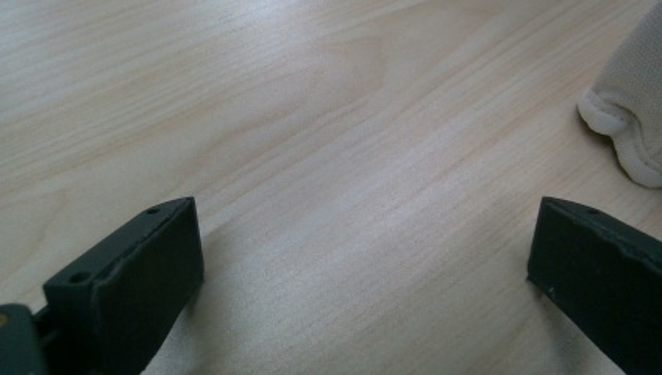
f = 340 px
The surface at 13,157 is how far from the pouch located at 633,117? Answer: 20.8cm
Is the surface at 511,208 nearer the camera than the surface at 375,94, or is it the reverse? Answer: the surface at 511,208
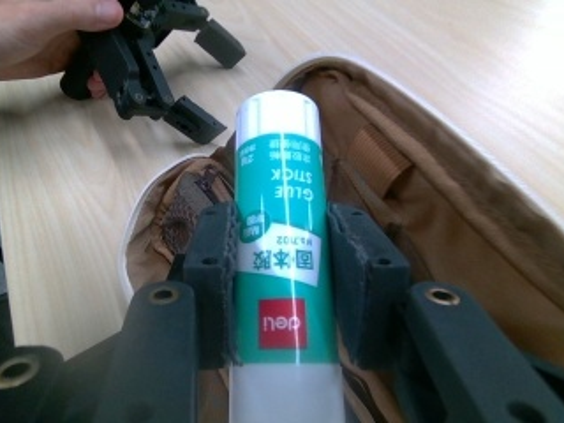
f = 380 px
The glue stick located at 279,212 is how far from the surface at 311,240? Answer: 1.0cm
Is the surface at 192,36 nearer the camera than the surface at 293,259, or is it the reverse? Answer: the surface at 293,259
